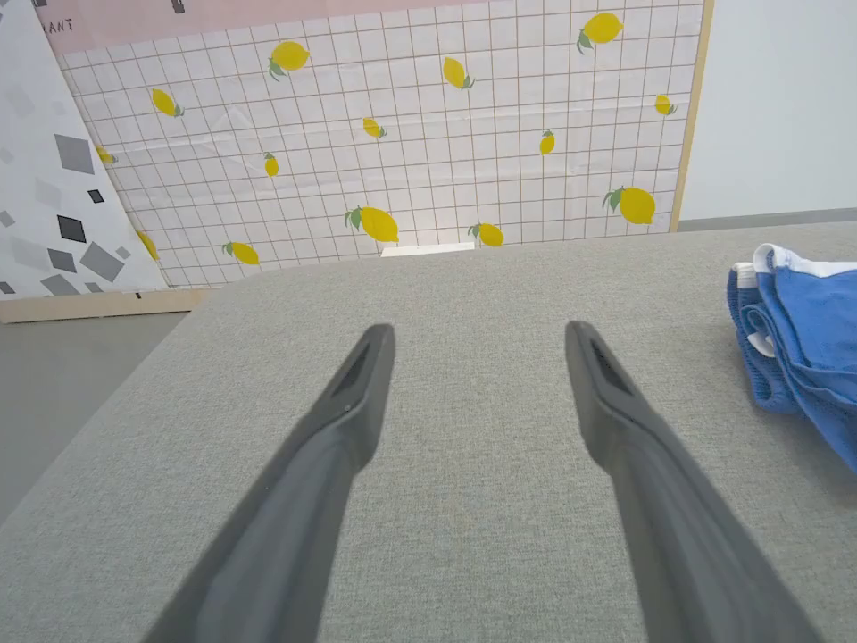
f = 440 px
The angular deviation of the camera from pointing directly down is 53 degrees.
